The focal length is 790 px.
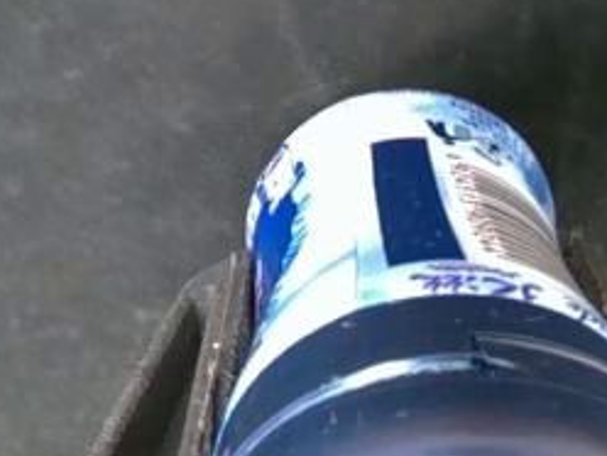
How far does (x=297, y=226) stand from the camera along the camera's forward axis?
0.092 m

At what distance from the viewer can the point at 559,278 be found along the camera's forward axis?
0.074 m

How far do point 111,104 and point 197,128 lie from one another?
1.3cm

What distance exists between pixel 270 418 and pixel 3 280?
84 mm

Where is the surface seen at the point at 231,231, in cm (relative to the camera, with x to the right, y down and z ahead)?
(-1.1, 0.1, 12.9)

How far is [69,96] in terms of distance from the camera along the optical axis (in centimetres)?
11.9

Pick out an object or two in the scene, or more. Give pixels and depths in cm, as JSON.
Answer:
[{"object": "blue-and-white bottle", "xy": [446, 432], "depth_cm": 5.4}]

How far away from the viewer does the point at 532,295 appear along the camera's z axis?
0.067 metres

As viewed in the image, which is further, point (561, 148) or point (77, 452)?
point (77, 452)

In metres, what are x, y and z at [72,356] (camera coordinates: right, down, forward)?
(-0.040, 0.023, 0.139)

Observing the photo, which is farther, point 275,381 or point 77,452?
point 77,452

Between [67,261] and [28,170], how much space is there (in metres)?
0.016

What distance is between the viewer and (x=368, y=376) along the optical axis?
2.33 inches

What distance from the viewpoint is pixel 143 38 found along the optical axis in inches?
4.53

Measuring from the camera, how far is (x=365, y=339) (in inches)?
2.48

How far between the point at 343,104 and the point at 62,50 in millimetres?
40

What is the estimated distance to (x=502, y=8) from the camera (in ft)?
0.374
